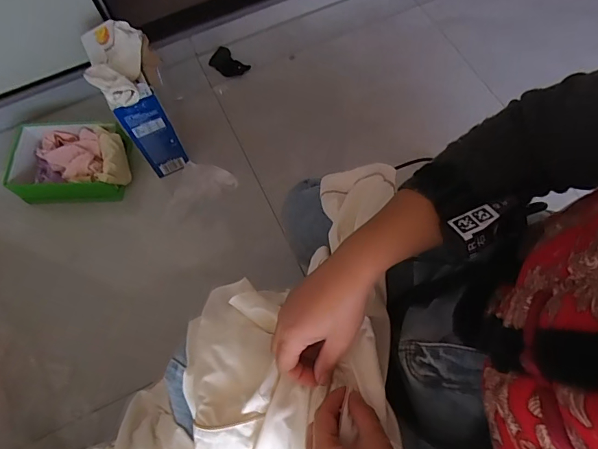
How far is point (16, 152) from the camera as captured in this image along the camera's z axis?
4.061 feet

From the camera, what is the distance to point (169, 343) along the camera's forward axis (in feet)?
3.672

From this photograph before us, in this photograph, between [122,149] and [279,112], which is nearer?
[122,149]

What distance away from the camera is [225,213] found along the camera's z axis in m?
1.248

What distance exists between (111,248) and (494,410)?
1.372 m

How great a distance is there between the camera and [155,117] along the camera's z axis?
41.86 inches

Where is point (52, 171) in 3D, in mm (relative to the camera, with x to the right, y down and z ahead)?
(-765, -165, 1262)

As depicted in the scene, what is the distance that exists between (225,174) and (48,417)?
0.785 m

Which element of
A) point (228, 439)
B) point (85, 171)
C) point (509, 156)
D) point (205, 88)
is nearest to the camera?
point (509, 156)

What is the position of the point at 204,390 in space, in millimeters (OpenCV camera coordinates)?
(-98, 173, 424)

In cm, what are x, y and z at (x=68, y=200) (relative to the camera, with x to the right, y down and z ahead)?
(-71.3, -7.5, 126.1)

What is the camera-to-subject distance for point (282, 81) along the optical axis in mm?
1482

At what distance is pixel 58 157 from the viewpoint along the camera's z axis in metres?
1.235

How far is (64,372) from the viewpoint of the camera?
1038mm

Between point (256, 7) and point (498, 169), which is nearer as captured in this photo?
point (498, 169)

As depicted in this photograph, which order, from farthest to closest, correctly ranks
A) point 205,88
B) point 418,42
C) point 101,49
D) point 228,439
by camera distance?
point 418,42 > point 205,88 > point 101,49 > point 228,439

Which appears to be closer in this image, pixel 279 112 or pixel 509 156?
pixel 509 156

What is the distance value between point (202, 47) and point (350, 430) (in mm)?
1463

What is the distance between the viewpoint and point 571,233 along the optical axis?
26.2 cm

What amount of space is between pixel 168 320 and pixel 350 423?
0.876m

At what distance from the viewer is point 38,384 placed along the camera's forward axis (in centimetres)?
102.4

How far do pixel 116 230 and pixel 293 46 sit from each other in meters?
0.907

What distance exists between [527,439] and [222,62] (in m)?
1.499
